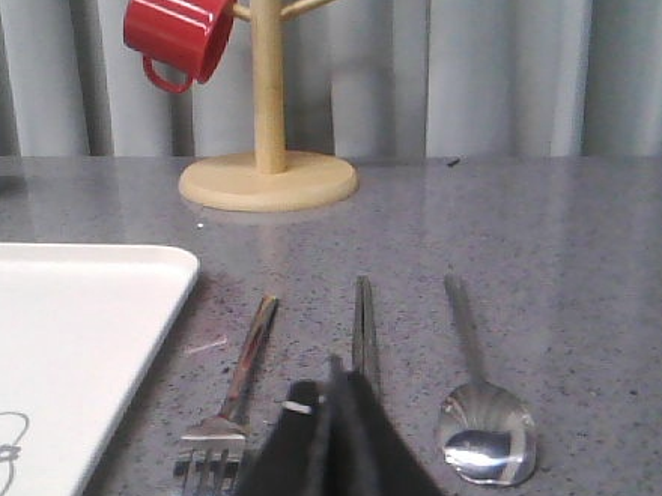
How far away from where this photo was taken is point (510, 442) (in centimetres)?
28.5

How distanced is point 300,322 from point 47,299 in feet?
0.466

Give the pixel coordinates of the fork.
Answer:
(226, 408)

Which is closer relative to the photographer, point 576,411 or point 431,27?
point 576,411

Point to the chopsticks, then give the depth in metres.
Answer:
[364,325], 0.380 metres

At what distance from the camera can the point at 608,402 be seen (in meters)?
0.316

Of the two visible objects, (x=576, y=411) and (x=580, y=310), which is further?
(x=580, y=310)

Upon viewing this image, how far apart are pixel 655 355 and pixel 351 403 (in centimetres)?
29.2

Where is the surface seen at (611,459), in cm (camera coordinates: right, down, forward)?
(10.4, 7.8, 28.0)

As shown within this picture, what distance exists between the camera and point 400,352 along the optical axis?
0.354m

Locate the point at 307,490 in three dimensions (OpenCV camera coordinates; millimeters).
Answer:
(-3, 26, 81)

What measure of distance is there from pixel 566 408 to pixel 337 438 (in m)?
0.243

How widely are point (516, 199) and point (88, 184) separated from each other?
0.354 m

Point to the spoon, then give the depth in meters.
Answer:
[477,402], 0.312 meters

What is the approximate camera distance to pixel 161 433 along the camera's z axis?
0.973ft

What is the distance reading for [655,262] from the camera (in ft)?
1.504

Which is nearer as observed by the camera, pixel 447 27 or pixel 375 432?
pixel 375 432

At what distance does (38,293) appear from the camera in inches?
16.37

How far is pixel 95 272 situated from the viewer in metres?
0.442

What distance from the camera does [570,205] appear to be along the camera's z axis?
566 mm
